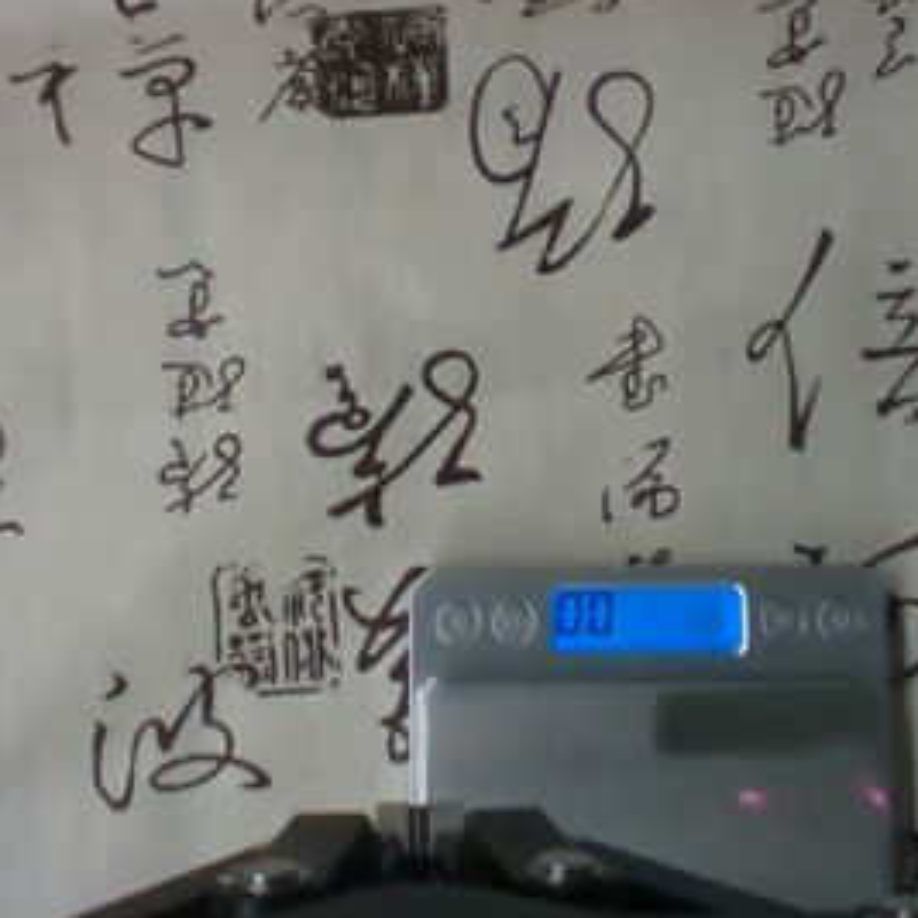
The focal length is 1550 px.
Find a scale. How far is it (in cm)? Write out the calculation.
Location: (654, 703)
Endpoints: (417, 739), (888, 739)
Span in the image = 888 − 417 = 471 px
Real span ≈ 10.1 cm
Distance = focal length × real span ÷ span in the image = 1550 × 10.1 ÷ 471 = 33.2 cm
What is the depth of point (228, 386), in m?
0.348
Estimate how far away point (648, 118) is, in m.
0.354
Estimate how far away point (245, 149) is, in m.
0.353
